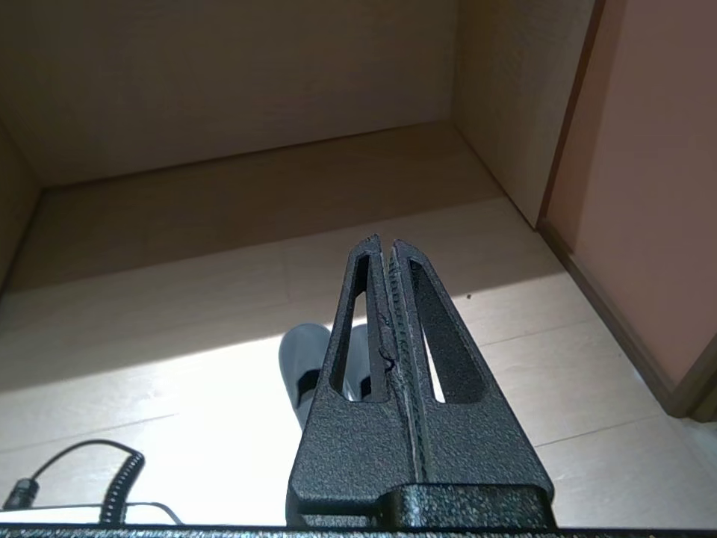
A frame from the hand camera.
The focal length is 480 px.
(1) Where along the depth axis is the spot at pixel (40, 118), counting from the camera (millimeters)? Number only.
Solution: 1174
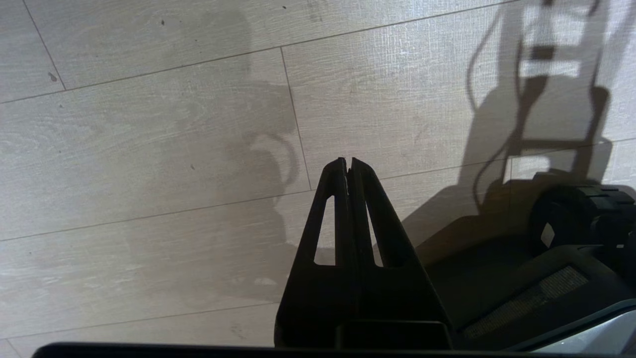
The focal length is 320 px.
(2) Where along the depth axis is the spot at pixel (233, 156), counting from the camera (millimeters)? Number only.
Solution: 453
